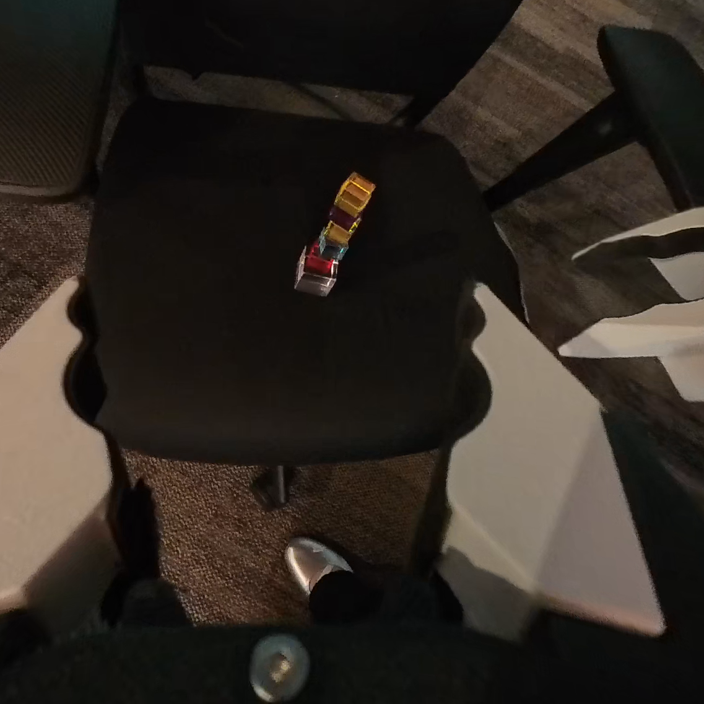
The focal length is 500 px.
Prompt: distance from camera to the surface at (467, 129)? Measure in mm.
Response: Its depth is about 1440 millimeters.

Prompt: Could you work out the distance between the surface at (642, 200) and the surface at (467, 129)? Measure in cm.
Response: The distance is about 57.5 centimeters.

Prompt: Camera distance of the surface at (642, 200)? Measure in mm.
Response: 1589 millimeters.

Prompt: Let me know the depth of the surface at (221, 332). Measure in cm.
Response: Close to 51.0 centimeters.

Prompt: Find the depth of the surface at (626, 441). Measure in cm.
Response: About 9.0 centimeters from the camera.

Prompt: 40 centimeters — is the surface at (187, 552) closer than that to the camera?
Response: No.

